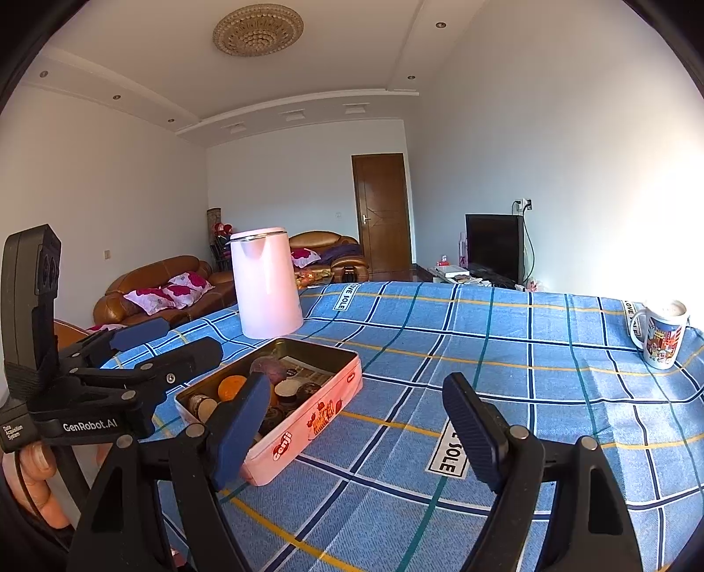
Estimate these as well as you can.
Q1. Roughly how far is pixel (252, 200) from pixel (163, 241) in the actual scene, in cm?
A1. I'd say 173.7 cm.

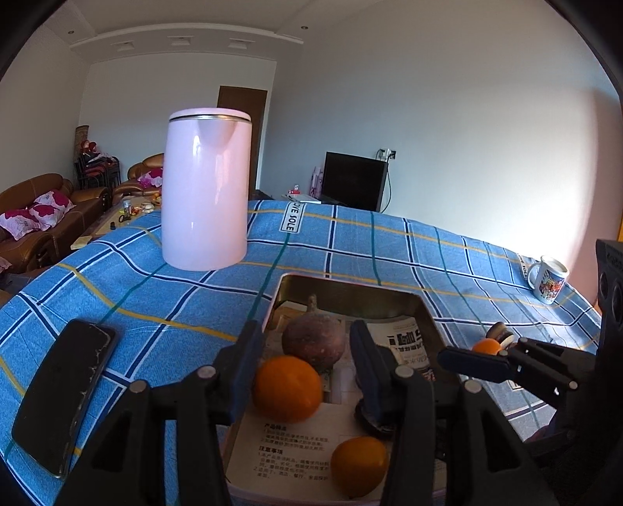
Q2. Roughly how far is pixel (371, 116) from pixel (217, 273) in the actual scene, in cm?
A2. I'd say 203.6 cm.

